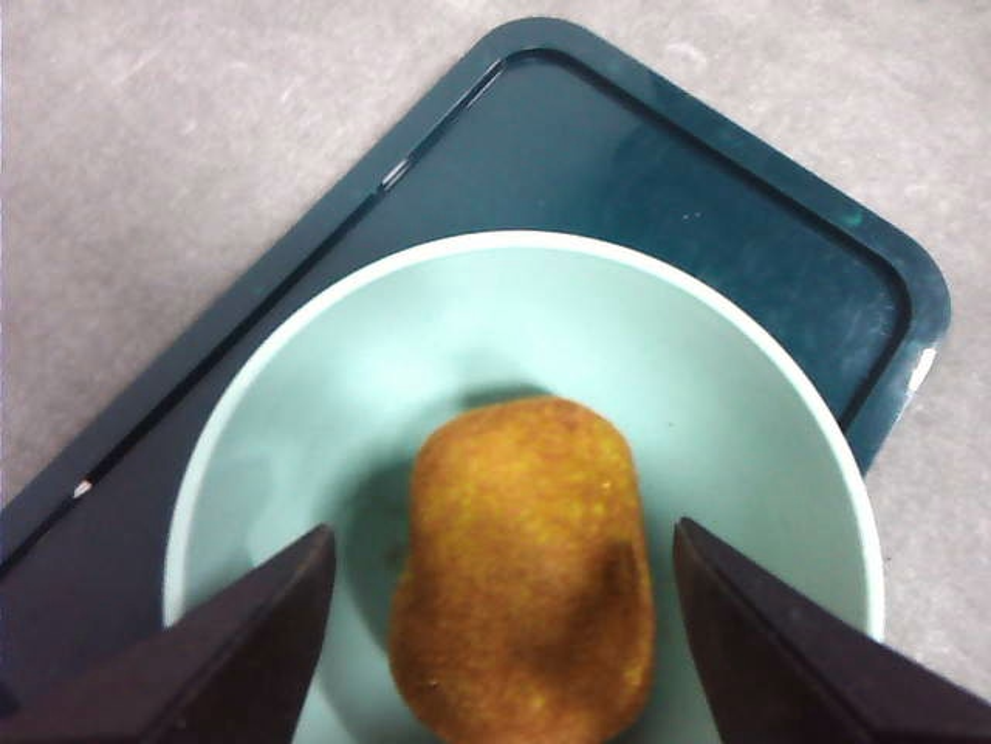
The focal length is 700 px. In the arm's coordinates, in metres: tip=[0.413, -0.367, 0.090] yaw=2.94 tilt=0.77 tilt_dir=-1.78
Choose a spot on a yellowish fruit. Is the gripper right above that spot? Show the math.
Yellowish fruit: pixel (521, 564)
Where the gripper would land: (512, 551)
Gap right in the picture ≈ 0.002 m
Gap up in the picture ≈ -0.003 m
Picture right, in the arm's axes = (cos(yaw), sin(yaw)) = (cos(2.94), sin(2.94)) = (-0.980, 0.200)
Picture up, in the arm's axes = (-sin(yaw), cos(yaw)) = (-0.200, -0.980)
Move = gap right · picture right + gap up · picture up = 0.002 · (-0.980, 0.200) + (-0.003) · (-0.200, -0.980) = (-0.001, 0.003) m
New position = tip + move = (0.413, -0.367) + (-0.001, 0.003) = (0.412, -0.364) m
Length of the move = √((-0.001)² + 0.003²) = 0.003 m
Lined up (within 0.02 m)? 0.003 < 0.02, so yes
